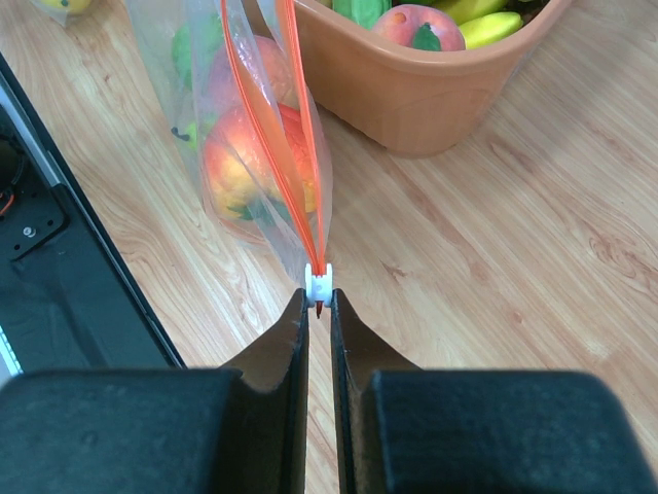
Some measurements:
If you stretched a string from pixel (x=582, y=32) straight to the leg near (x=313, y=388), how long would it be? I don't see the leg anywhere in the frame.
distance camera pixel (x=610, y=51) 39.4 centimetres
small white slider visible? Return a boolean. True
